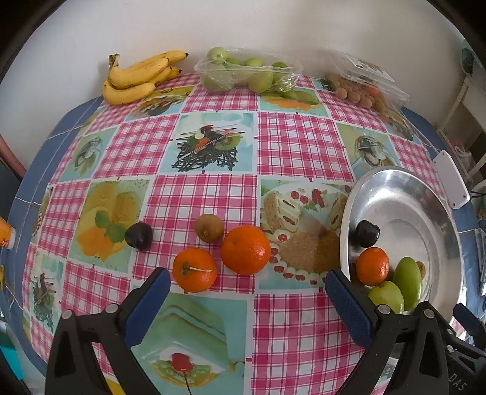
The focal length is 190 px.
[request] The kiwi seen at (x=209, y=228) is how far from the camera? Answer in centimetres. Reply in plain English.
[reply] Relative to the camera, the kiwi seen at (x=209, y=228) sits at a depth of 15.6 centimetres.
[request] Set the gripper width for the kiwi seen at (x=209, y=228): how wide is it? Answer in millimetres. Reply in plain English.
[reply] To grasp the kiwi seen at (x=209, y=228), the gripper must open about 26 millimetres.
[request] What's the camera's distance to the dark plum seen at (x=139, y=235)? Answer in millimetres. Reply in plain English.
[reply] The dark plum seen at (x=139, y=235) sits 154 millimetres from the camera.
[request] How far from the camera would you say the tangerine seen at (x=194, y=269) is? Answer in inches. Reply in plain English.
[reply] Measured from the camera, the tangerine seen at (x=194, y=269) is 5.1 inches away.
